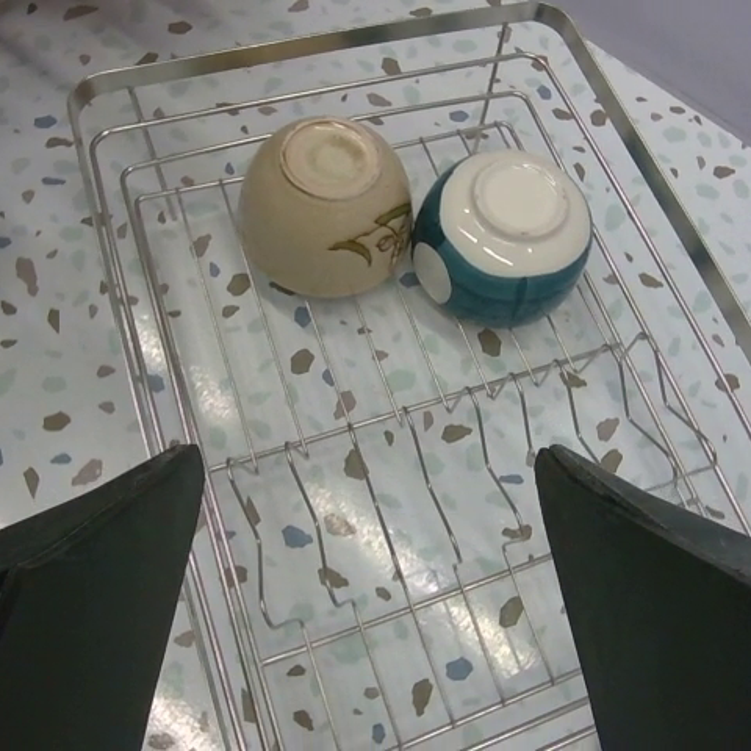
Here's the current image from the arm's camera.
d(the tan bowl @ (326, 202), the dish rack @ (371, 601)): 0.232 m
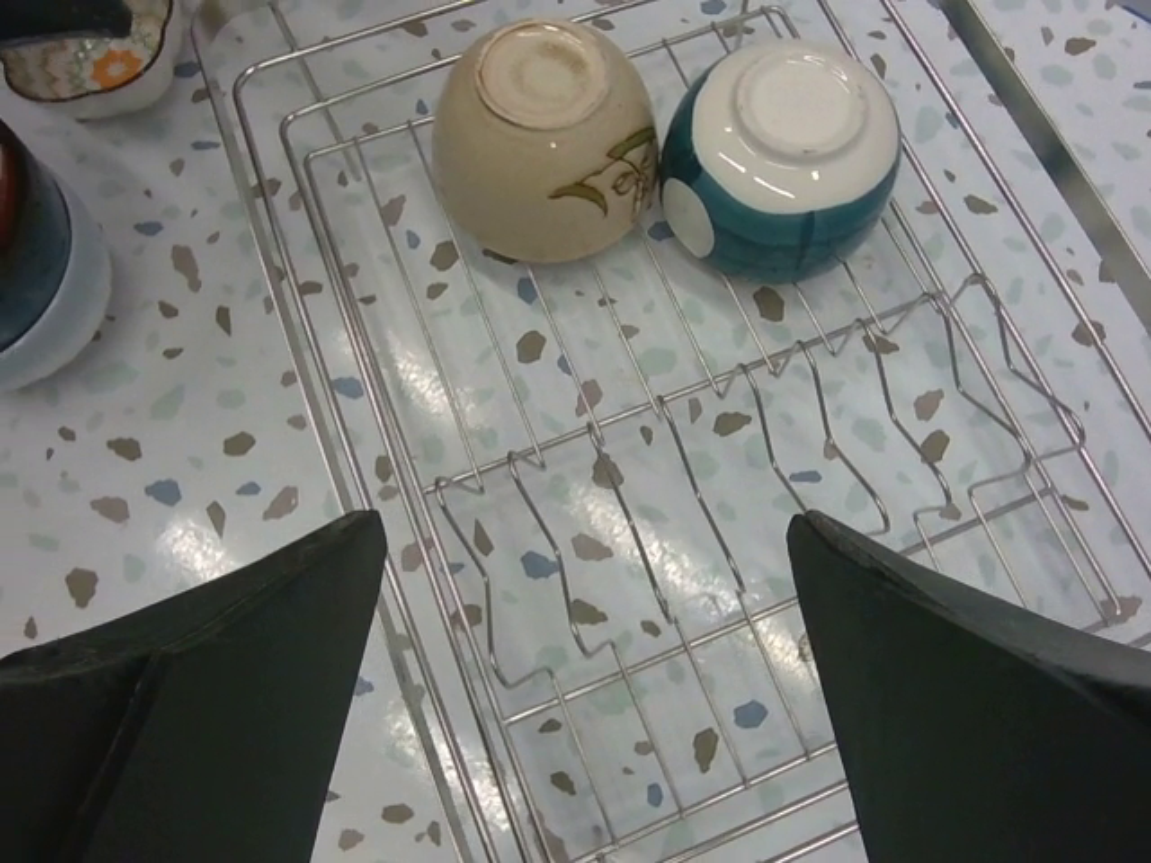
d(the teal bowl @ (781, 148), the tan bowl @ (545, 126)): 0.101 m
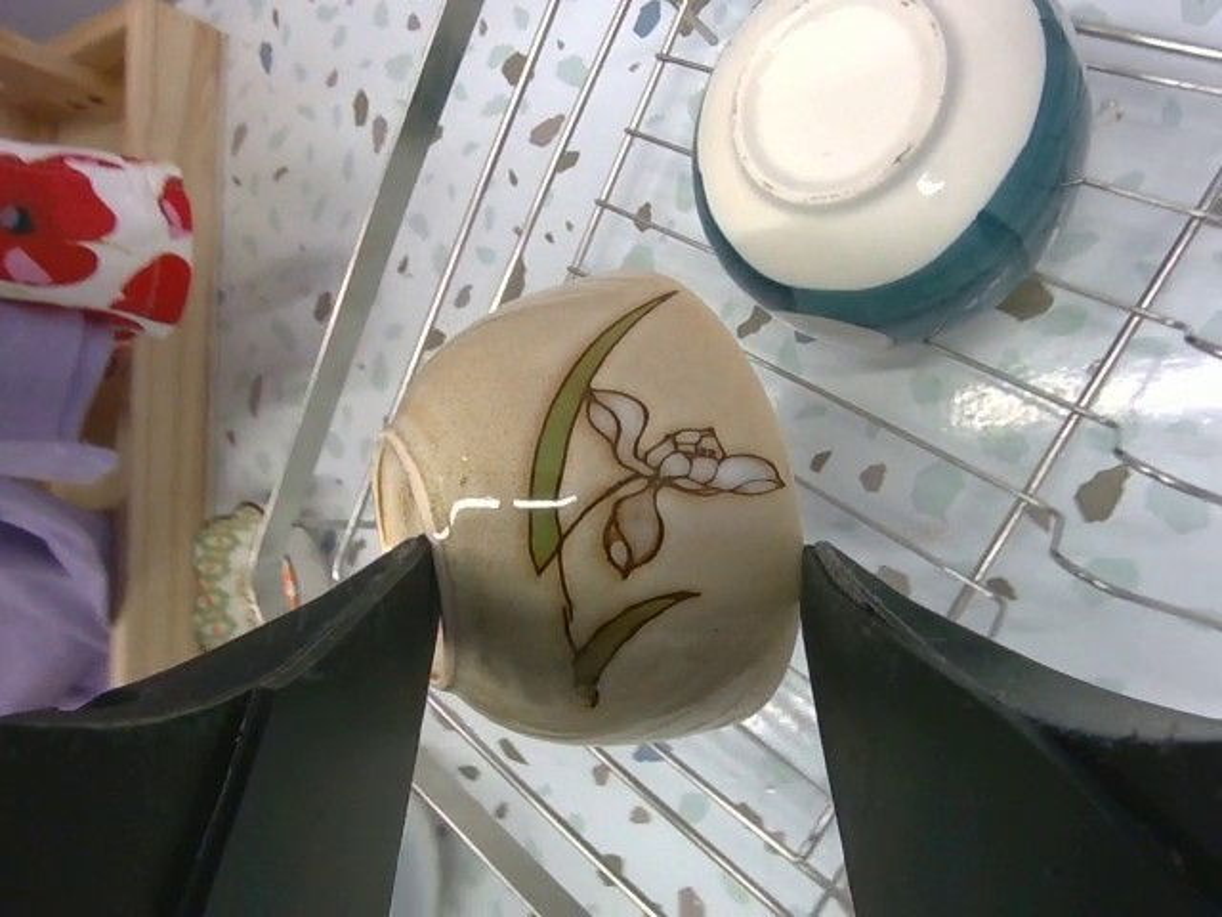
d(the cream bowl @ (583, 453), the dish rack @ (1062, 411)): 0.186 m
